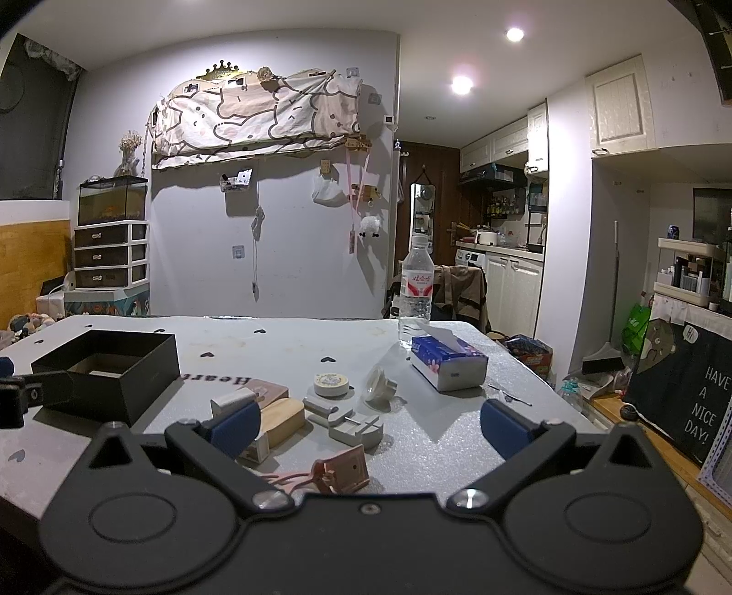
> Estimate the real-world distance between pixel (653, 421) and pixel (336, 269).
Just about 1565 millimetres.
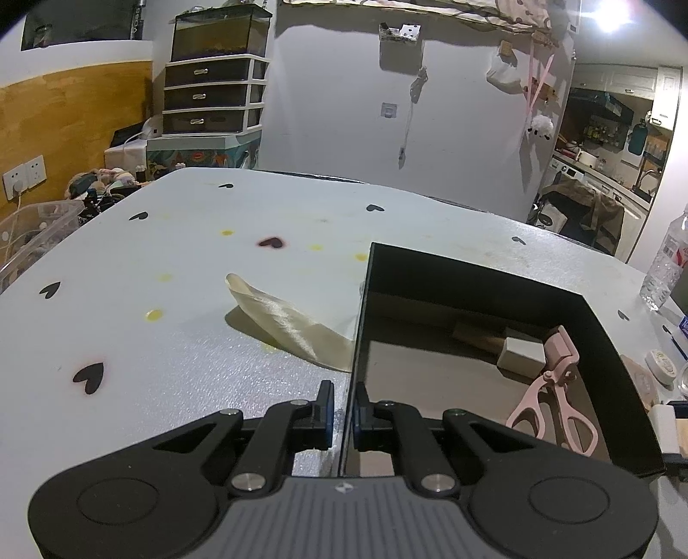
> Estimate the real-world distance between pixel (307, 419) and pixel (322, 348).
Just about 134 millimetres.
